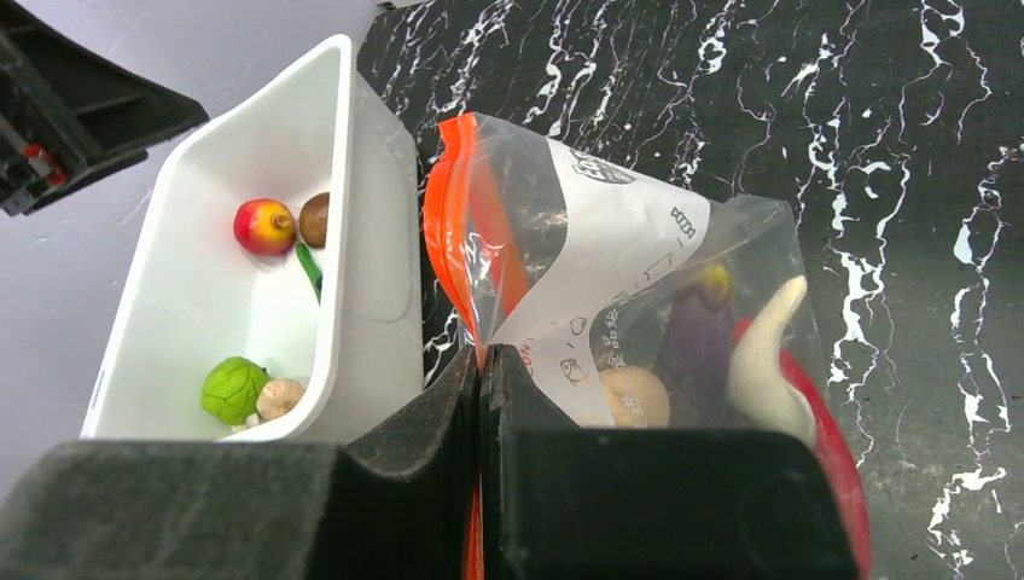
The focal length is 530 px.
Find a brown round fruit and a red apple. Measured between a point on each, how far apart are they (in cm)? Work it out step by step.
Brown round fruit: pixel (314, 210), depth ≈ 63.5 cm
Red apple: pixel (265, 220), depth ≈ 63.8 cm
Offset in the image plane ≈ 6.3 cm
Depth offset = 63.8 − 63.5 = 0.3 cm
Total distance = √(offset in the image plane² + depth offset²) = √(6.3² + 0.3²) = 6.3 cm
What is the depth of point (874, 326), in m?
0.323
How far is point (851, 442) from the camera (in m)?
0.306
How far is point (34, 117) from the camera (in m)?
0.239
